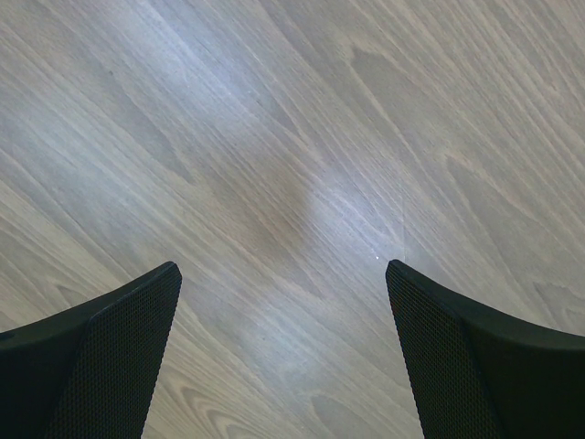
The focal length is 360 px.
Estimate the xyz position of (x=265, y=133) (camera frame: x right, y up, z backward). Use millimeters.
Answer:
(-21, 64, -265)

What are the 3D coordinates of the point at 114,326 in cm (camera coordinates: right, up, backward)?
(-4.9, -2.8, -9.7)

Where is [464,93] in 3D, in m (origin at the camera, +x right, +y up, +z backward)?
(0.128, 0.097, -0.270)

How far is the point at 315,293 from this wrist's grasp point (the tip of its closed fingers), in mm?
146

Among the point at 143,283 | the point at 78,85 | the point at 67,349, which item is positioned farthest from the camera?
the point at 78,85

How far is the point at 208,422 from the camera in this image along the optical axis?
11.89 inches

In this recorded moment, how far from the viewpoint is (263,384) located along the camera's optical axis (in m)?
0.30

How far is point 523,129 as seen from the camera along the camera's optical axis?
27.8 cm

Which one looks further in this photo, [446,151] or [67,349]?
[446,151]

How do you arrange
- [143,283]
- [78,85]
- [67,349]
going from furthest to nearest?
[78,85] → [143,283] → [67,349]

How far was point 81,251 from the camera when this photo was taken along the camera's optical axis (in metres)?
0.27

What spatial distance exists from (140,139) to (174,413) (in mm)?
223

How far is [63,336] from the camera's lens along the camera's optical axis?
7.7cm

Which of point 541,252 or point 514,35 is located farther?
point 541,252

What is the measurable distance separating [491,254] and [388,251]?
0.284ft

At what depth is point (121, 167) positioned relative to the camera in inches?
10.28

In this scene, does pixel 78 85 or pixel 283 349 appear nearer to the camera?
pixel 78 85

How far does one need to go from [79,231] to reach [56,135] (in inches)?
2.77

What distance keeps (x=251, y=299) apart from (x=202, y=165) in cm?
11.0

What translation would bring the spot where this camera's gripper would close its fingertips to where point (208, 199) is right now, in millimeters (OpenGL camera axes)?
(-59, 36, -121)

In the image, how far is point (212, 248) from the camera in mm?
276

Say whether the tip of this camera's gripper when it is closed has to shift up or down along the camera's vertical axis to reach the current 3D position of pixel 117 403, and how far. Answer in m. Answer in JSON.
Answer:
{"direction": "down", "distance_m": 0.031}

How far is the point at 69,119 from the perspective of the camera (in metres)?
0.25

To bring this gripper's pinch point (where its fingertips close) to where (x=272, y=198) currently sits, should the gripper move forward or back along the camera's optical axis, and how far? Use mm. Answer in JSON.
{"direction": "forward", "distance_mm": 124}

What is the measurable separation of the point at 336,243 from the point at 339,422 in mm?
159

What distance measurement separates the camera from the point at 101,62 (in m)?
0.25

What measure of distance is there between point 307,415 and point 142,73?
11.81 inches
